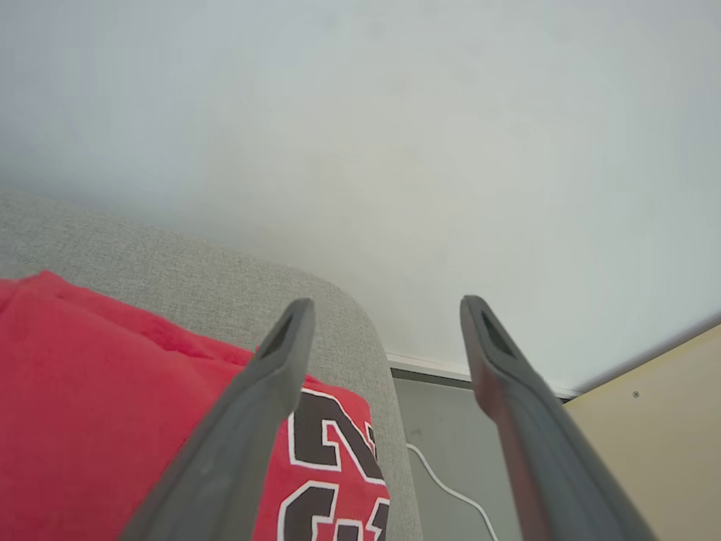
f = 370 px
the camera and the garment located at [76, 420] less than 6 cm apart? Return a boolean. false
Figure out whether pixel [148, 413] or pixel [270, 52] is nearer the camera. pixel [148, 413]
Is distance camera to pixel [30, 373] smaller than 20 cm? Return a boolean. true
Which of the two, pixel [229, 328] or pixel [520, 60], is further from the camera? pixel [520, 60]
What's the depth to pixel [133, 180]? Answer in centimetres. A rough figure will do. 37
